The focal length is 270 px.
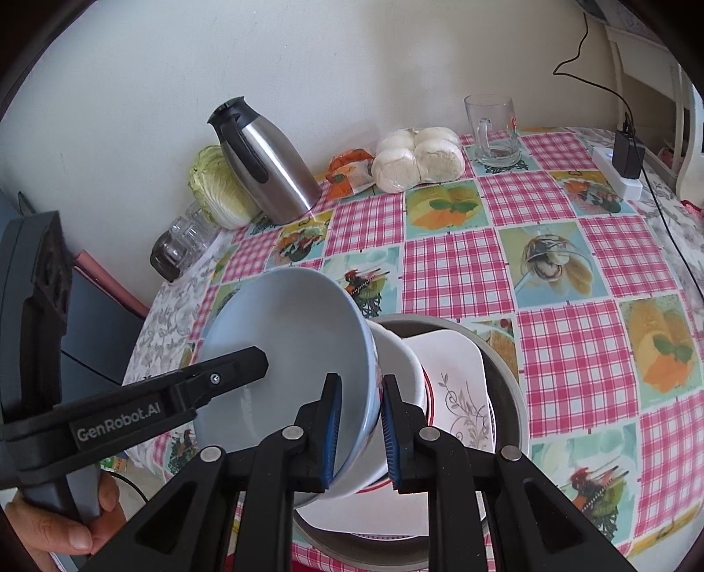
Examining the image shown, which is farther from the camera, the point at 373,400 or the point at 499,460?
the point at 373,400

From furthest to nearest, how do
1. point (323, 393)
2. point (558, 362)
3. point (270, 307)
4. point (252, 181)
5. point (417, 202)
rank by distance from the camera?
point (252, 181)
point (417, 202)
point (558, 362)
point (270, 307)
point (323, 393)

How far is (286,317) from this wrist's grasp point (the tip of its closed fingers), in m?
0.057

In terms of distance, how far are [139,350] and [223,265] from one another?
36.4cm

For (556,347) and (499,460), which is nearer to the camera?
(499,460)

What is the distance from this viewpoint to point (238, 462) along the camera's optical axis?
6.6 centimetres

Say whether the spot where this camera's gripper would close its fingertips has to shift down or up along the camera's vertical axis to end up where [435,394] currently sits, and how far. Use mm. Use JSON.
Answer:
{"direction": "down", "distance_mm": 36}

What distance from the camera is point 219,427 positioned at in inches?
5.05

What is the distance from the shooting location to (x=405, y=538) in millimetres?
146

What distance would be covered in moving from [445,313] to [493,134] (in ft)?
0.952

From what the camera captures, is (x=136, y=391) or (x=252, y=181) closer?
(x=136, y=391)

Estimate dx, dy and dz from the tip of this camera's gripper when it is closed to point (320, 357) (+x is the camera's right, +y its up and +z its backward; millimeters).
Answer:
(-21, 11, -13)

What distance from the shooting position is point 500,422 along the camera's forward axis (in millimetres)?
174

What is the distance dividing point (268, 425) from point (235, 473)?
0.081m

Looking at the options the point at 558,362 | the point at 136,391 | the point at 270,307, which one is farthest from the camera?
the point at 558,362

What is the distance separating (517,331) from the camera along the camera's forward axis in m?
0.229

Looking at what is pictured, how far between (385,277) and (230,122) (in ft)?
1.150

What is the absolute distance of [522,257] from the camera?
265 millimetres

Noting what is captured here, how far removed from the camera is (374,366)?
9.2 centimetres

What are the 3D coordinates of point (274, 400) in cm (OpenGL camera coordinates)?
(-4.8, -5.2, -14.5)

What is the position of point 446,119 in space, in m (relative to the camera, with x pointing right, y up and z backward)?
(0.197, 0.420, -0.461)

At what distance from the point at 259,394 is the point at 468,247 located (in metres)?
0.281

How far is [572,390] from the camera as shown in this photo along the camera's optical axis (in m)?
0.176

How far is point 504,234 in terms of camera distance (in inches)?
11.45

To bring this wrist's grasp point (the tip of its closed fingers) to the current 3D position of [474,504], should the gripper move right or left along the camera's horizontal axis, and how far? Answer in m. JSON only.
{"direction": "right", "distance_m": 0.027}

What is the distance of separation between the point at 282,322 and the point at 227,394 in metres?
0.055

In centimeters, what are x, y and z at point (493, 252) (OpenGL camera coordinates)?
(16.2, 6.8, -28.5)
